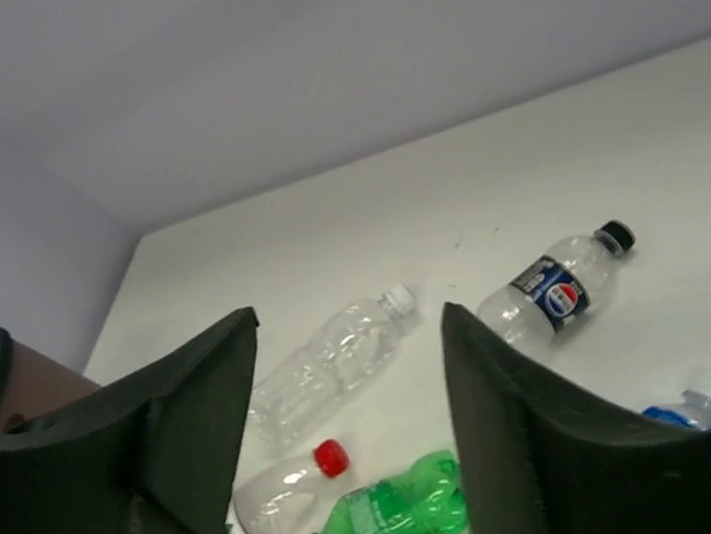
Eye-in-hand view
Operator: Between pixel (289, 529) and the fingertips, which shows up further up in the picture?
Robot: the fingertips
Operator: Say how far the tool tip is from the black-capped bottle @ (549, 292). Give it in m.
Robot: roughly 0.337 metres
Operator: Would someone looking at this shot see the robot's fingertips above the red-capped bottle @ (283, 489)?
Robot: yes
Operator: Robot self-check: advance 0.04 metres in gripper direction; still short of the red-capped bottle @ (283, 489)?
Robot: yes
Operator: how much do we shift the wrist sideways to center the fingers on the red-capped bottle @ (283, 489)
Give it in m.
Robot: 0.071 metres to the left
